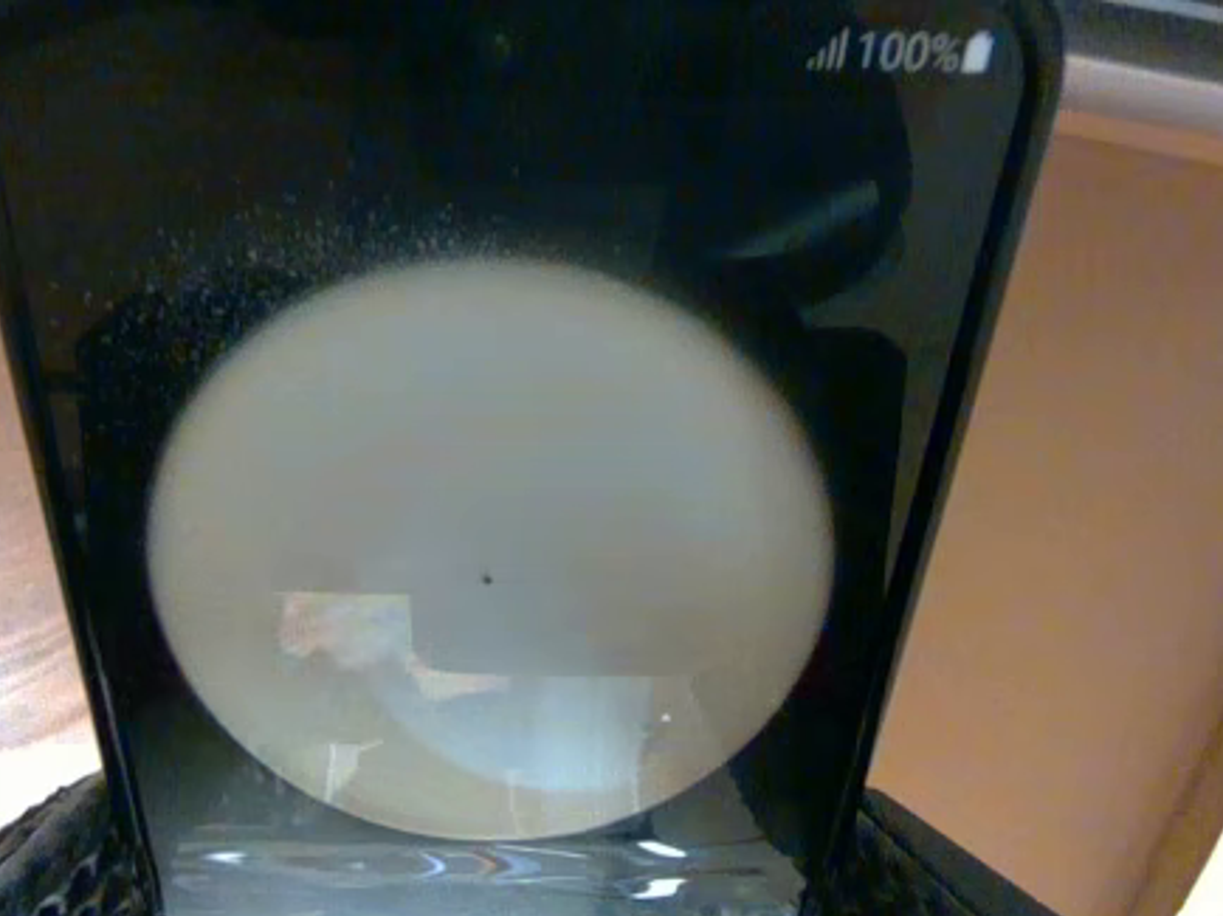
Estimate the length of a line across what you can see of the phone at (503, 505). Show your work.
Real size: about 7.3 cm
Edges: (46, 505), (939, 505)
Size in the image = 939 - 46 = 893 px
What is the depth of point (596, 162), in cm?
6.2
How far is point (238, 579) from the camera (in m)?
0.08
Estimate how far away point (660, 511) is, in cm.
7.3
